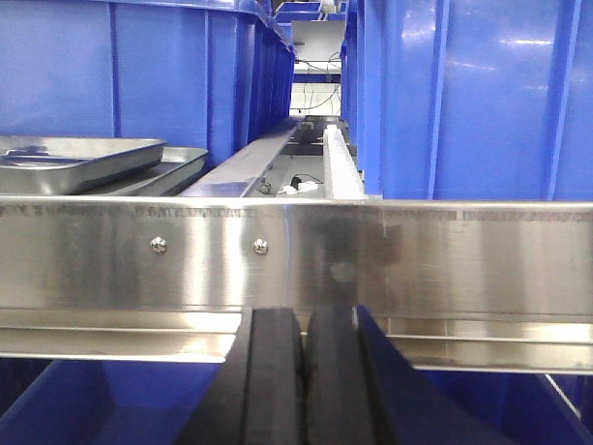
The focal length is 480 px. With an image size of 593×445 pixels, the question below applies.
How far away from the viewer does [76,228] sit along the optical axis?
26.5cm

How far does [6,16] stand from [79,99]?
4.03 inches

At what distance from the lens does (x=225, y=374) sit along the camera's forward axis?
8.8cm

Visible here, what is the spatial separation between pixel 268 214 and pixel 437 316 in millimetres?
107

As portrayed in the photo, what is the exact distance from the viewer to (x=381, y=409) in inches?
2.89

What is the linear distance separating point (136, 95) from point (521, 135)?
370 mm

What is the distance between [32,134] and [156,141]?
153mm

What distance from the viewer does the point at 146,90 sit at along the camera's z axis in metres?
0.483

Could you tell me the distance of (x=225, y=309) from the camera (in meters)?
0.269

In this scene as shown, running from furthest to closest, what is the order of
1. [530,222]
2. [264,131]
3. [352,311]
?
[264,131]
[530,222]
[352,311]

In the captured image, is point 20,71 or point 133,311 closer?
point 133,311

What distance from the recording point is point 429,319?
0.261 meters

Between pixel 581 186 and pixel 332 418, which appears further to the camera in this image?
pixel 581 186

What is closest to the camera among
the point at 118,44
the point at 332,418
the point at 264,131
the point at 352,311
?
the point at 332,418

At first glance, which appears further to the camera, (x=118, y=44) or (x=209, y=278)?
(x=118, y=44)

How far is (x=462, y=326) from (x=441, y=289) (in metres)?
0.024

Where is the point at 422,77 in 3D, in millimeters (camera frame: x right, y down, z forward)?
(66, -76, 250)

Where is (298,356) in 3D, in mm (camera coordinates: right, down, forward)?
(0, 26, 93)

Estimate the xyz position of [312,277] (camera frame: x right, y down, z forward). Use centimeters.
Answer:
(0.9, 2.9, 25.9)

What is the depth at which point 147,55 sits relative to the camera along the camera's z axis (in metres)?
0.469

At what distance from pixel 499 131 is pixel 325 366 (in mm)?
229

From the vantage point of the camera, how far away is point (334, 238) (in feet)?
0.835

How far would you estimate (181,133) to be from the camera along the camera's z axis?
505 millimetres
